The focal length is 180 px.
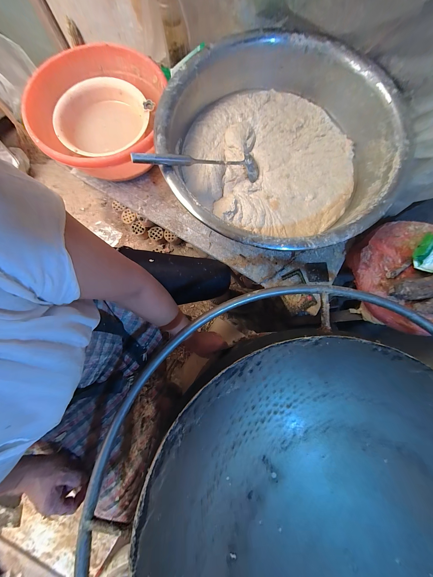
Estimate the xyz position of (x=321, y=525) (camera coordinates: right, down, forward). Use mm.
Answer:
(160, 363, 282)

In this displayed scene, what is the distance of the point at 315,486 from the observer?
0.291m

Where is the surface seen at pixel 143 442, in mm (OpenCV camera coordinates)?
(-167, 355, 422)

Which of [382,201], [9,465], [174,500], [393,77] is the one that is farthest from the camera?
[393,77]

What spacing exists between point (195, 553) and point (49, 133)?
138.6 cm

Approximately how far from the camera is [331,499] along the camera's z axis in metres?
0.288

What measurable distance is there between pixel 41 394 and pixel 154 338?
295mm

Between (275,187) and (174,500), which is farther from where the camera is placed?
(275,187)

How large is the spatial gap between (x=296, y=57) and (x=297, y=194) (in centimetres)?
36.9

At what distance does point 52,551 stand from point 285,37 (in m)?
1.385

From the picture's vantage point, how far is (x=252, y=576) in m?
0.265

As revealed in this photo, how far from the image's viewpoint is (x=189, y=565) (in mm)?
270

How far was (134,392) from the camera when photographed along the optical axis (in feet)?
1.102

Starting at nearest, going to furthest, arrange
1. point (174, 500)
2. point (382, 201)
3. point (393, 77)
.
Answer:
point (174, 500) < point (382, 201) < point (393, 77)

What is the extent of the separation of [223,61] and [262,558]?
3.475 ft

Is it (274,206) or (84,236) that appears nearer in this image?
(84,236)

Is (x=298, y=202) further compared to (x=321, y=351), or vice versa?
(x=298, y=202)

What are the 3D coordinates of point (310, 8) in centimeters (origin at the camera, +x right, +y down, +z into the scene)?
(22.6, -67.0, 44.0)

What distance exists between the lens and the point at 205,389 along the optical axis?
12.42 inches

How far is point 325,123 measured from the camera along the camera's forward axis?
0.550m

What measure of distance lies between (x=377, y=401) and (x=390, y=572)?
0.229 metres

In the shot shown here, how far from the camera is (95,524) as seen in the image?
11.60 inches

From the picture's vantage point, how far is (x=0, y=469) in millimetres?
206
